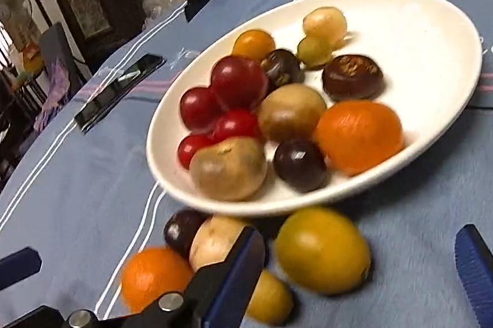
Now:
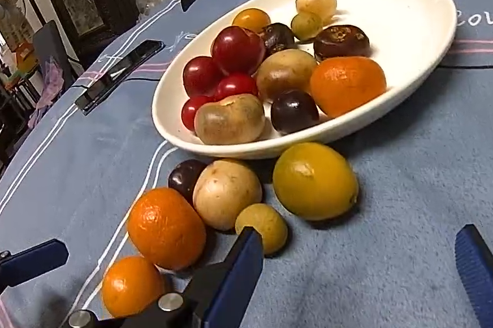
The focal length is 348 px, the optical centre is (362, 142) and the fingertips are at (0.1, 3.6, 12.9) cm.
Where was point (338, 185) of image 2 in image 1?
[348, 259]
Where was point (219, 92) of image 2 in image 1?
[217, 131]
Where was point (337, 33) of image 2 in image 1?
[347, 64]
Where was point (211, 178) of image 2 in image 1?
[208, 238]
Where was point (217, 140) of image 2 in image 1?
[214, 193]
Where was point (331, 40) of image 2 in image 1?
[341, 73]
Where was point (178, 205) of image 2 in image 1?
[174, 270]
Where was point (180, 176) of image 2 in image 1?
[177, 228]
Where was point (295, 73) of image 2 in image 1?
[301, 116]
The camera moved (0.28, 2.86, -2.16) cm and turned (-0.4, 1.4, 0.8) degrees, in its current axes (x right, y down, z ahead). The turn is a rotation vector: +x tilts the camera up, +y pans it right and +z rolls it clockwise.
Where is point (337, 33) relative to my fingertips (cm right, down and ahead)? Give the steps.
Match in image 1: (347, 64)
Lens distortion: too large to triangulate
Depth by eye ~ 25.8 cm
Right of the camera ~ -1.9 cm
Down from the camera ~ -8.5 cm
From the fingertips = (right, down, depth) - fingertips = (-1.9, -8.5, 25.8) - (0.1, 3.6, 12.9) = (-2.0, -12.1, 12.9) cm
Between the fingers? no
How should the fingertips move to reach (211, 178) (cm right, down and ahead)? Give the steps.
Match in image 1: (208, 238)
Lens distortion: too large to triangulate
Depth by eye ~ 17.6 cm
Right of the camera ~ -8.2 cm
Down from the camera ~ 1.9 cm
From the fingertips = (right, down, depth) - fingertips = (-8.2, 1.9, 17.6) - (0.1, 3.6, 12.9) = (-8.3, -1.7, 4.7) cm
Between the fingers? no
